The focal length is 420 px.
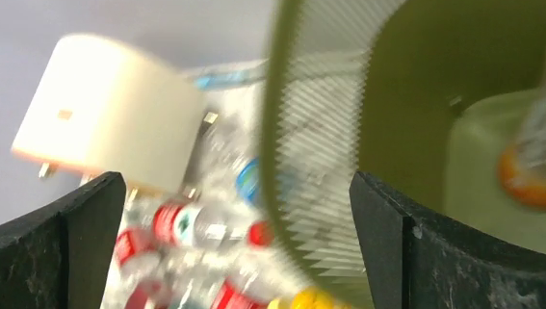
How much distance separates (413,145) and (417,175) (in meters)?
0.03

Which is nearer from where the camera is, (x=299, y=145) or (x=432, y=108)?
(x=432, y=108)

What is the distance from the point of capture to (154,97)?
55.1 centimetres

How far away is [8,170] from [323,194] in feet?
2.17

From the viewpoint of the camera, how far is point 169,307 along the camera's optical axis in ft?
1.86

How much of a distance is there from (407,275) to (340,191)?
1.428 feet

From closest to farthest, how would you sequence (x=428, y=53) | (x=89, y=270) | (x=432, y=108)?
(x=89, y=270) → (x=428, y=53) → (x=432, y=108)

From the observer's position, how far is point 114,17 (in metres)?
0.61

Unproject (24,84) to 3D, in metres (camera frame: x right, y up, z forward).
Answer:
(-0.520, 0.147, 0.837)

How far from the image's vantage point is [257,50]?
633mm

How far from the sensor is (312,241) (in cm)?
21.2

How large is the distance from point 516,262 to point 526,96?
0.43m

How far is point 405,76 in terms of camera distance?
35.9 centimetres

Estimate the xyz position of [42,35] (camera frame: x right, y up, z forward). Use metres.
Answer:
(-0.425, 0.220, 0.735)

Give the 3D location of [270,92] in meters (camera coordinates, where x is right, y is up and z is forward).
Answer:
(-0.002, 0.036, 0.244)

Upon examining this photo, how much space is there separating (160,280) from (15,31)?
53.1 cm

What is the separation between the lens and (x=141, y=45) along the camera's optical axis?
697 millimetres

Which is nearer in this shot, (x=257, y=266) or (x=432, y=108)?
(x=432, y=108)

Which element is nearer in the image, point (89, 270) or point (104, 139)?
point (89, 270)

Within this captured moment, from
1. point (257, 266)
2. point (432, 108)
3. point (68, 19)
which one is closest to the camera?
point (432, 108)

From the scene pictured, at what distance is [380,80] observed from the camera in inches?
13.35

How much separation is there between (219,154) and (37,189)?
18.25 inches

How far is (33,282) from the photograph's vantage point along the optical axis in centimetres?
8.7
